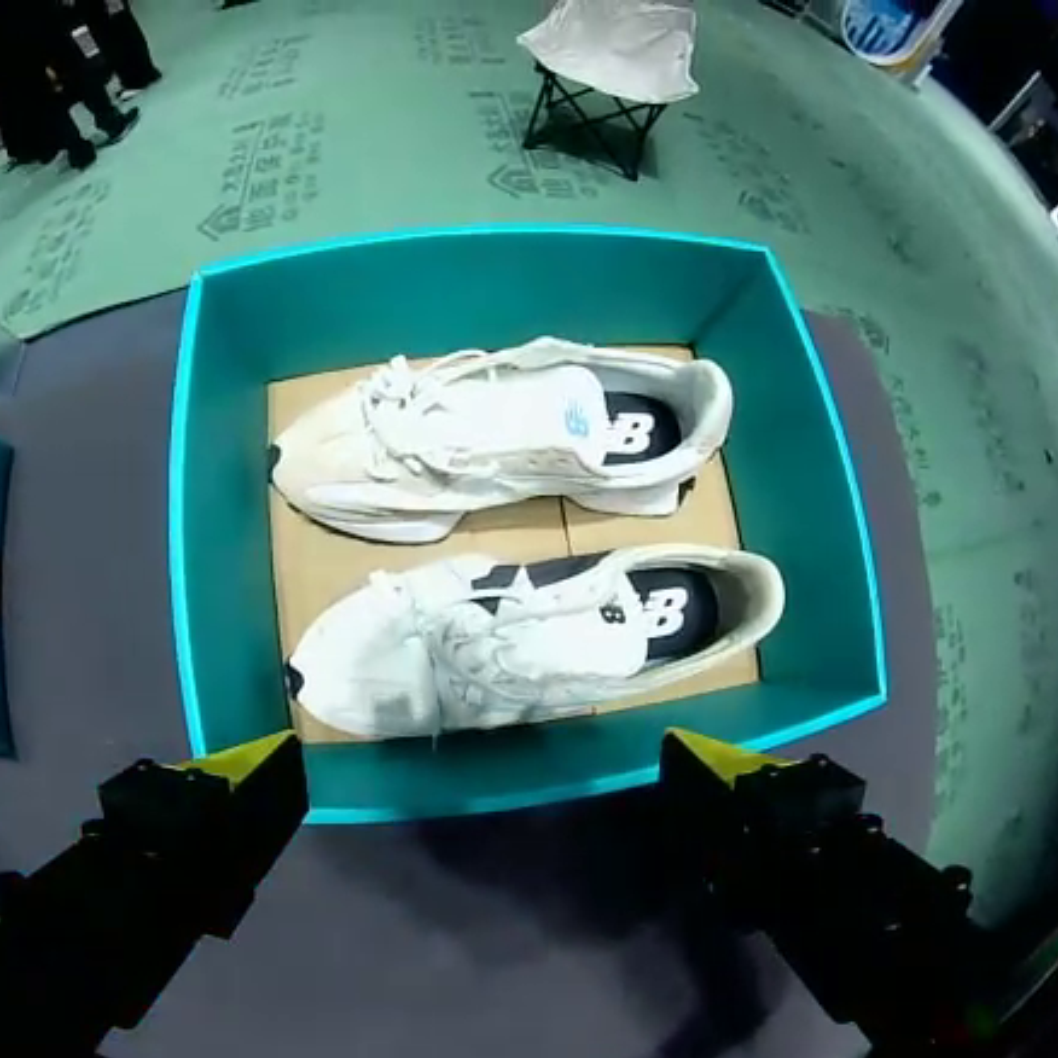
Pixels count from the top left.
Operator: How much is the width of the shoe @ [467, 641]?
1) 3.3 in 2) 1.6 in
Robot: 1) 3.3 in
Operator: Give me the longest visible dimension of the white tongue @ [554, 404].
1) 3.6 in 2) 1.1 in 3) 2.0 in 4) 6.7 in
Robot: 1) 3.6 in
